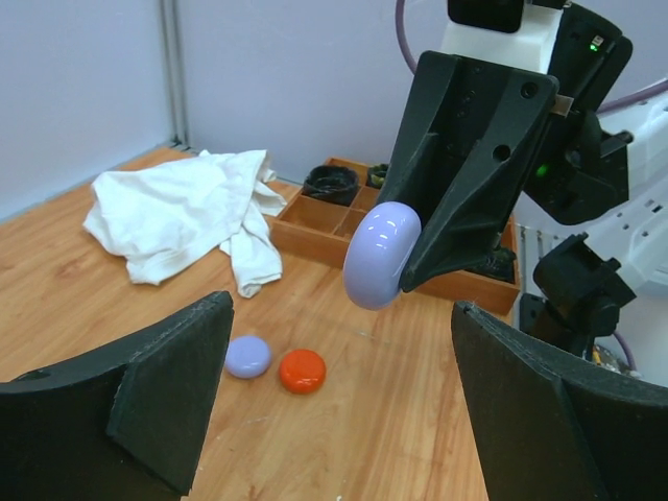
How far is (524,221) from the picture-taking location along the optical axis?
75.3cm

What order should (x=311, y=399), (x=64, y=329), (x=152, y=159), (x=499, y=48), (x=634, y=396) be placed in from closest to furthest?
(x=634, y=396)
(x=499, y=48)
(x=311, y=399)
(x=64, y=329)
(x=152, y=159)

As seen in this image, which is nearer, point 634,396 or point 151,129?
point 634,396

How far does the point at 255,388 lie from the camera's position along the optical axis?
414mm

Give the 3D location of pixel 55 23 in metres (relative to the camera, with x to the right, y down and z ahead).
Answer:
(-0.413, -0.334, 0.584)

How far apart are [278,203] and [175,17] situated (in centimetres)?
42.6

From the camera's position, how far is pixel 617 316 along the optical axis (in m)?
0.41

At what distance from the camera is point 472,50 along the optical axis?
218mm

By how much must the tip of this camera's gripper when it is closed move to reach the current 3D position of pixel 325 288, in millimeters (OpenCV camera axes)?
(-20, 28, 401)

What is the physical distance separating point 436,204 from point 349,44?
21.89 inches

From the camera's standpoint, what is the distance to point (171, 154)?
809 millimetres

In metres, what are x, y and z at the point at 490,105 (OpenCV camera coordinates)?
(0.079, -0.078, 0.213)

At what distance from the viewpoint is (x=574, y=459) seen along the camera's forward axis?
69 mm

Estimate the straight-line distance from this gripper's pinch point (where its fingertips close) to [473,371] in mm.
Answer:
52

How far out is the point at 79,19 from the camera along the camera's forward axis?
0.62 metres

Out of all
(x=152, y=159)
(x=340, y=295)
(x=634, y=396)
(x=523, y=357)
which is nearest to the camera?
(x=634, y=396)

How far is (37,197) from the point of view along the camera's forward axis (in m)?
0.64

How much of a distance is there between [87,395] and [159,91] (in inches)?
35.26

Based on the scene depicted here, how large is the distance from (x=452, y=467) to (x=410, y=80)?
58.1cm

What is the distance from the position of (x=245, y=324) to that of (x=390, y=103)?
18.34 inches

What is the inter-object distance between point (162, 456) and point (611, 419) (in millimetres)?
92

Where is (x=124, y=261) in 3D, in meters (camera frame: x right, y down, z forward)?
(-0.287, 0.010, 0.539)

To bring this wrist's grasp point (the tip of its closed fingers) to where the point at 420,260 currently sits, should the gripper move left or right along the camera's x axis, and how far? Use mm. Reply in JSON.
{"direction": "right", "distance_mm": 35}

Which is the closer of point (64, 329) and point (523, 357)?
point (523, 357)

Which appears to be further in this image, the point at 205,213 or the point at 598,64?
the point at 205,213

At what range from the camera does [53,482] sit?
6.4cm

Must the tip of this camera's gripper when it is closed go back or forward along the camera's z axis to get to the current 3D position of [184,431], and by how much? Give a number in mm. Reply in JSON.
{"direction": "back", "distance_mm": 42}
